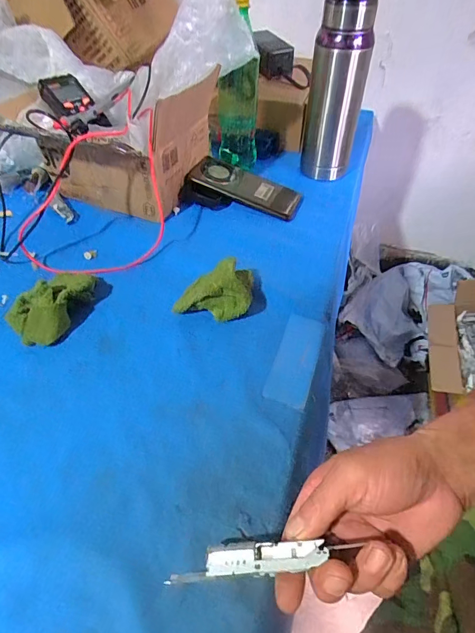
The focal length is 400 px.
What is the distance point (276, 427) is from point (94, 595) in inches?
7.20

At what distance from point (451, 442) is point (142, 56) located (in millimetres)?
723

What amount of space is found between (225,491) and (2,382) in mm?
239

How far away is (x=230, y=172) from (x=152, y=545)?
497mm

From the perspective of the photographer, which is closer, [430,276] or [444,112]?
[444,112]

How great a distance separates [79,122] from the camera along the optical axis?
52.1 cm

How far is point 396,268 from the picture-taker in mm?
1021

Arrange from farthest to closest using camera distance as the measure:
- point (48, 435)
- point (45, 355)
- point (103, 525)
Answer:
1. point (45, 355)
2. point (48, 435)
3. point (103, 525)

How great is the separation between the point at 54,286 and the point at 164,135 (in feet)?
0.745

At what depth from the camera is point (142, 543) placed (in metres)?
0.297

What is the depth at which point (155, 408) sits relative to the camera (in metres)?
0.377

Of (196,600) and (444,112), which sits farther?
(444,112)

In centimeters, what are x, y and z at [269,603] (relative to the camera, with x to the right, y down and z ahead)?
(2.2, 19.5, 27.0)

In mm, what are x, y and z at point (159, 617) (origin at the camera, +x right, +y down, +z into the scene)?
(-52, 202, 266)

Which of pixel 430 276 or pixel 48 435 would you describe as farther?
pixel 430 276

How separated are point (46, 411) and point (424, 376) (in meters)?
0.942

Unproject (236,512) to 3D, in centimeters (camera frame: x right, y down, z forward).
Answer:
(-0.1, 15.3, 31.0)

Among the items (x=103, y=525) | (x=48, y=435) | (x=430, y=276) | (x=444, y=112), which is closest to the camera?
(x=103, y=525)

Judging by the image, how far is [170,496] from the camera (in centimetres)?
32.1

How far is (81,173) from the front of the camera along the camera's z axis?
1.827 feet

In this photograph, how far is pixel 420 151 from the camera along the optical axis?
837 millimetres

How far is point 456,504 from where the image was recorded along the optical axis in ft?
0.887

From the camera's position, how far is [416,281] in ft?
3.410
